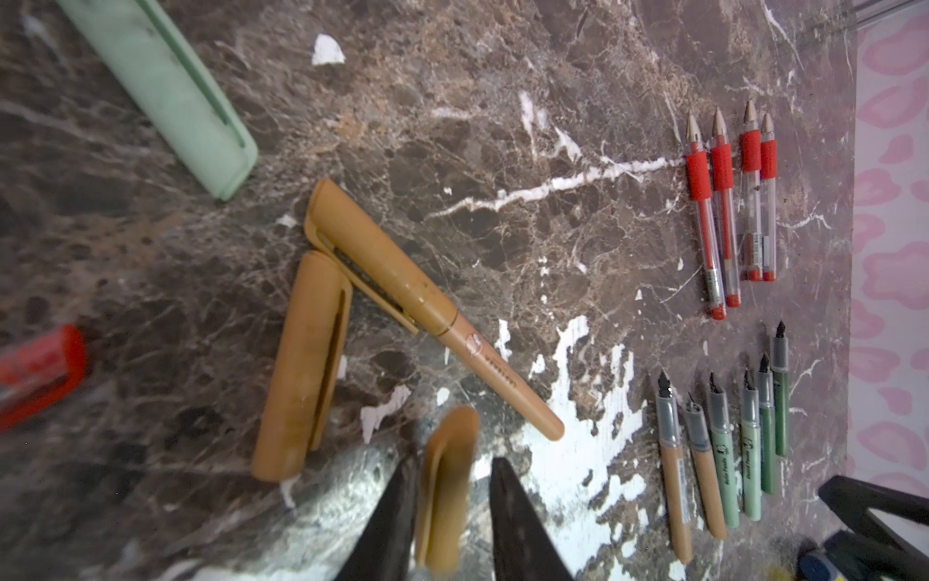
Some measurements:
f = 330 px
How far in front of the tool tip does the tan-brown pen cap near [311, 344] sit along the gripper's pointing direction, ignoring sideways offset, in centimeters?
1.3 cm
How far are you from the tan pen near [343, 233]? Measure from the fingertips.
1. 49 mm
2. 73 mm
2
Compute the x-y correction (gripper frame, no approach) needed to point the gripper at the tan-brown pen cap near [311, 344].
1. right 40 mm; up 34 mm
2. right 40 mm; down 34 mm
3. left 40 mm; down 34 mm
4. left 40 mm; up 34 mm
4
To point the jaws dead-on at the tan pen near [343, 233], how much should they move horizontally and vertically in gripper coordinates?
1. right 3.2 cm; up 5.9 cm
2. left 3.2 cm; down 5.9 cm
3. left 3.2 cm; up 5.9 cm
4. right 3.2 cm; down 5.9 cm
3
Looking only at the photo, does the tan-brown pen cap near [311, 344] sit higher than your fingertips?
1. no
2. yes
2
